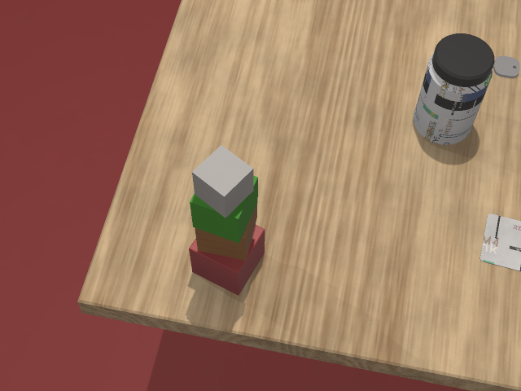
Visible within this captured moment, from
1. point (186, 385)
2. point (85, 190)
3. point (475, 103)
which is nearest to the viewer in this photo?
point (475, 103)

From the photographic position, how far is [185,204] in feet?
2.648

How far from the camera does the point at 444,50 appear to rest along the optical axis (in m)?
0.765

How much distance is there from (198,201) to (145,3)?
135.6 centimetres

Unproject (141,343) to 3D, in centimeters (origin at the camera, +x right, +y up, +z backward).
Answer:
(-21.7, -26.9, -148.9)

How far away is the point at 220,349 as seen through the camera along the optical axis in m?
1.484

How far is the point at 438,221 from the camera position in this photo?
799 mm

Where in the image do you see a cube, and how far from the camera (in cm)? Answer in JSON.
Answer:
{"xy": [223, 181], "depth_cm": 62.2}

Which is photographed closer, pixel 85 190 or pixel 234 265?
pixel 234 265

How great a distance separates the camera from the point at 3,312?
59.76 inches

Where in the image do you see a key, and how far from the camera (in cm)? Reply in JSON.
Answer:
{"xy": [506, 67], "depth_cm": 89.3}

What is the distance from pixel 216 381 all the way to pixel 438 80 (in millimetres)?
849

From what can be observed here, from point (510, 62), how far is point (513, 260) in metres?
0.242

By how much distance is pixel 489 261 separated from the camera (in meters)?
0.777

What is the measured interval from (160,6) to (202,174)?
1364 millimetres

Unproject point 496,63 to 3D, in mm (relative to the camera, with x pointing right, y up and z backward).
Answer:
(258, 144, -895)

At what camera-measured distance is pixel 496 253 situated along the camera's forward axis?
781 millimetres

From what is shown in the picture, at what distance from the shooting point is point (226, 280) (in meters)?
0.742

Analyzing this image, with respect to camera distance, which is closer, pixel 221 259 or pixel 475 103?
pixel 221 259
